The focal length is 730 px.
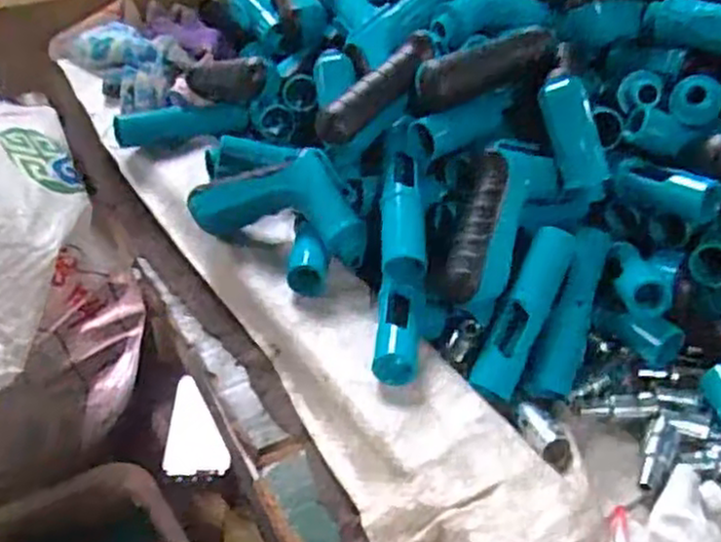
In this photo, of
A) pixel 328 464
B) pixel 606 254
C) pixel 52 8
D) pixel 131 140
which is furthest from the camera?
pixel 52 8

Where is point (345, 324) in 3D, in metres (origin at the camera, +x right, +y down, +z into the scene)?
(-0.010, 0.037, 0.507)

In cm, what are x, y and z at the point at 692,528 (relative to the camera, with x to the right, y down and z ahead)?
(18.0, 14.0, 39.7)

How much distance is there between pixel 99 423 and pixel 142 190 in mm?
282

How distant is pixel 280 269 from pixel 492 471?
0.708 ft

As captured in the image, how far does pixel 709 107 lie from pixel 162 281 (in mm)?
422

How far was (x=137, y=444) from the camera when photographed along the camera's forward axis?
1.057m

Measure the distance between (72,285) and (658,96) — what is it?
504mm

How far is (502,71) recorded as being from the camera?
1.719 ft

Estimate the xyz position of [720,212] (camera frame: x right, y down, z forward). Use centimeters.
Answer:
(23.9, -3.9, 48.7)

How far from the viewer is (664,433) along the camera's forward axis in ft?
1.558

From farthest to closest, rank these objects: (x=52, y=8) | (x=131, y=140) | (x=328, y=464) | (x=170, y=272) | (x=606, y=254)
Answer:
(x=52, y=8)
(x=131, y=140)
(x=170, y=272)
(x=606, y=254)
(x=328, y=464)

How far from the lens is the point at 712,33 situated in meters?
0.496

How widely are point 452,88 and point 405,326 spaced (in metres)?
0.172

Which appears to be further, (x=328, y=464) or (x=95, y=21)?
(x=95, y=21)

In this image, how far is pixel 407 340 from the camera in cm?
46.8

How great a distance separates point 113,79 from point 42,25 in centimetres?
12.7

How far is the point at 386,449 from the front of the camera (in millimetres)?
429

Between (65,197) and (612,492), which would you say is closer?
(612,492)

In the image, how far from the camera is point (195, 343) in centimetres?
54.2

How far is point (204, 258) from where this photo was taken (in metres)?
0.585

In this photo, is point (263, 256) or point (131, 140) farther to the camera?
point (131, 140)

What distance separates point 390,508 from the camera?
0.413 metres
